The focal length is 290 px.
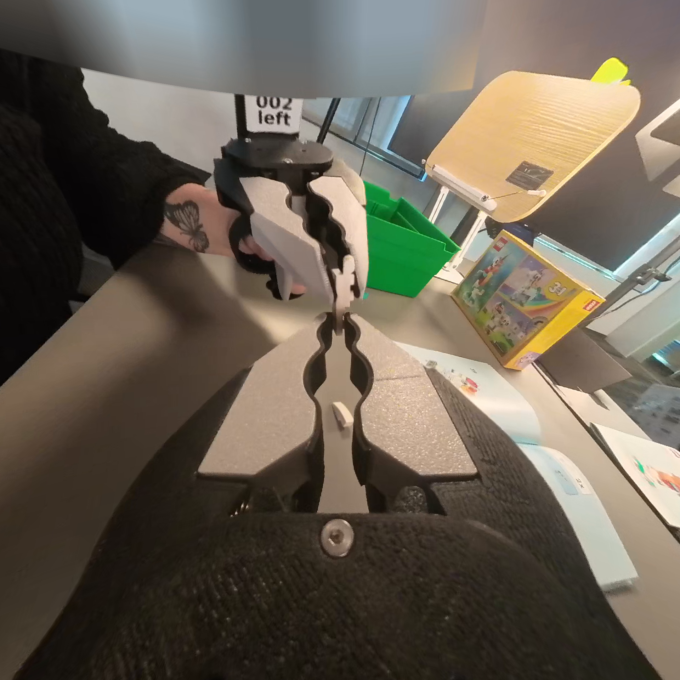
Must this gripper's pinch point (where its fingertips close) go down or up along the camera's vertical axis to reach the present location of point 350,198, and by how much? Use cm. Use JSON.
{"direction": "up", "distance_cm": 7.2}

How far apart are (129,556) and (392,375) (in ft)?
0.243

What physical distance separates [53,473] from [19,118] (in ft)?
0.725

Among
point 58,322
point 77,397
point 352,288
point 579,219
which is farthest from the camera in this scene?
point 579,219

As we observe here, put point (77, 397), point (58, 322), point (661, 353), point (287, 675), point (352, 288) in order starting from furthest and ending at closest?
point (661, 353)
point (58, 322)
point (77, 397)
point (352, 288)
point (287, 675)

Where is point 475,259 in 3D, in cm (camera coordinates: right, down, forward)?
(140.3, -83.6, 294.7)

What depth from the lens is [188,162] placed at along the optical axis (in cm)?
251.2

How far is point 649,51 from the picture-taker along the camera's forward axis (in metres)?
1.178

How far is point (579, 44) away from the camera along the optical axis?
1.156 metres

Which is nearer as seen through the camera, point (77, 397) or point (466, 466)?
point (466, 466)

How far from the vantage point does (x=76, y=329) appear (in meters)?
0.200

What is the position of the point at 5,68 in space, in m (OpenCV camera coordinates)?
(-0.215, -0.175, 0.183)

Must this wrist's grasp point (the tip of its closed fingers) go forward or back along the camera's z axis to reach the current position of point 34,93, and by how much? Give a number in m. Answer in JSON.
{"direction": "forward", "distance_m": 0.067}

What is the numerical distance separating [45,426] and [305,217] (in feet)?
0.643

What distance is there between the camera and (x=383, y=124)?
2.493 metres

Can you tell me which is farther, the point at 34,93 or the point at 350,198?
the point at 34,93

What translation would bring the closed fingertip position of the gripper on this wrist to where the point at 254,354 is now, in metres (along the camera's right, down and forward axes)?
(-0.074, 0.026, 0.096)

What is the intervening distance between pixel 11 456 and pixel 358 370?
0.175m

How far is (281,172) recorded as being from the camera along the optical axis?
184mm

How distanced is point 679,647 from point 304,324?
388 millimetres

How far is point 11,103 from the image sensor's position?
7.58 inches

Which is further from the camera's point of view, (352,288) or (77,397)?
(77,397)

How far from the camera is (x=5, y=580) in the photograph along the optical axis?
0.367 ft

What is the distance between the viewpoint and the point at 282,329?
0.948 feet

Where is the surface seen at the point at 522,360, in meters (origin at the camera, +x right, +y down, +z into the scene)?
(0.274, 0.030, 0.428)

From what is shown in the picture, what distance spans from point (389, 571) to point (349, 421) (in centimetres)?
18.1

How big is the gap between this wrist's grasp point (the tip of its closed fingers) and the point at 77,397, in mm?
163
